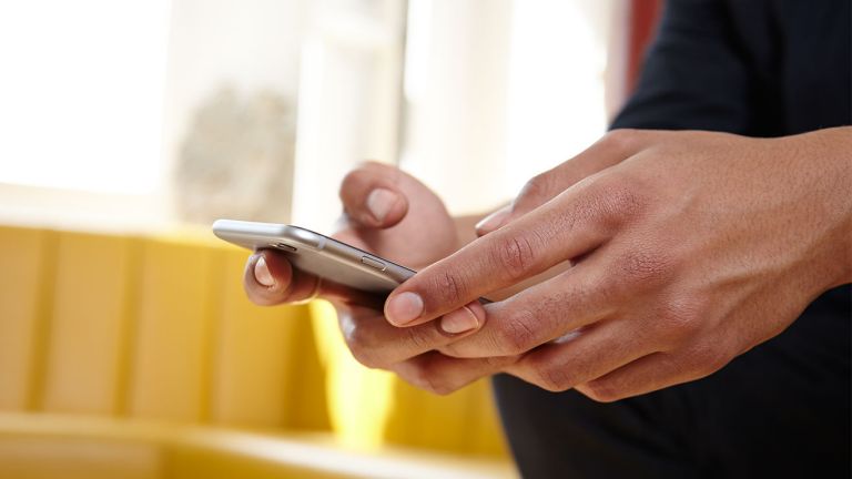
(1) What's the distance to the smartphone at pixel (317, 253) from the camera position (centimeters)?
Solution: 51.3
